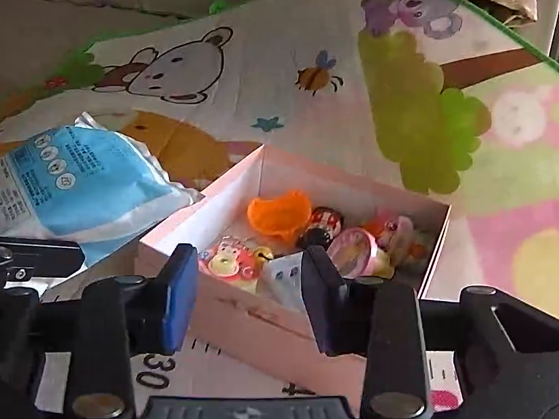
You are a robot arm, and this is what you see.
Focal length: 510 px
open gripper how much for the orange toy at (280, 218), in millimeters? Approx. 57 millimeters
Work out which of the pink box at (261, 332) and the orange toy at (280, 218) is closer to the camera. The pink box
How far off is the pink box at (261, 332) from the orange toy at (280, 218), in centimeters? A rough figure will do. Approx. 17 centimeters
